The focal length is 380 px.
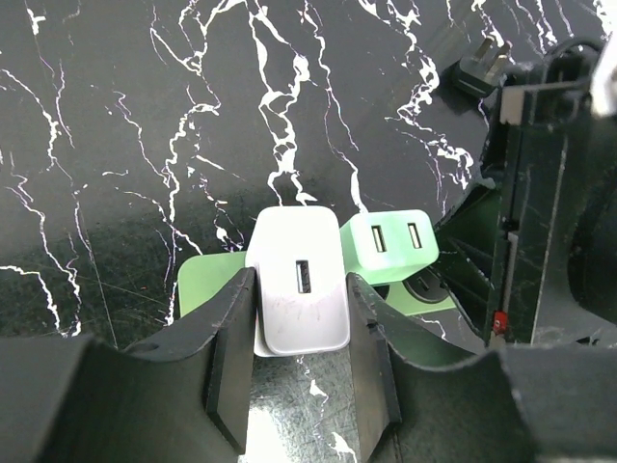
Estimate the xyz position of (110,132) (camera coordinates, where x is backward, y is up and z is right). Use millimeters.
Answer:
(-214, 59, -115)

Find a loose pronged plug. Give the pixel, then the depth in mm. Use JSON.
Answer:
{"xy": [481, 66], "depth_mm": 289}

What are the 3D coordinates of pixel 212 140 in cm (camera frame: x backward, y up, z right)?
(-23.1, 5.8, -6.0)

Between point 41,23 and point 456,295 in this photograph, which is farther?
point 41,23

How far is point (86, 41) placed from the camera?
0.222 metres

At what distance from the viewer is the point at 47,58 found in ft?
0.699

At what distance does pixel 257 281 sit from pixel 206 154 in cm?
12.2

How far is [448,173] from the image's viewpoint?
10.96 inches

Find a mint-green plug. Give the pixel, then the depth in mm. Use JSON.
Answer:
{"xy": [390, 245], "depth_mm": 162}

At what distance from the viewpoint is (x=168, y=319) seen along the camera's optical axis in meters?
0.201

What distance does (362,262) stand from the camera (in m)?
0.156

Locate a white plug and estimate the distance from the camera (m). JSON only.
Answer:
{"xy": [298, 294], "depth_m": 0.132}

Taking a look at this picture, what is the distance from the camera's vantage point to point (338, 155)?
254 mm

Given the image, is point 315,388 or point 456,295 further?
point 315,388

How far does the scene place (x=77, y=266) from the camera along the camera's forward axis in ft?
0.637

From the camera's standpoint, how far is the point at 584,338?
124 millimetres

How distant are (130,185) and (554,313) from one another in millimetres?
207

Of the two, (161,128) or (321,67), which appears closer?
(161,128)

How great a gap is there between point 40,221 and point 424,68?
28.2cm

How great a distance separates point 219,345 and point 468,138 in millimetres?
274
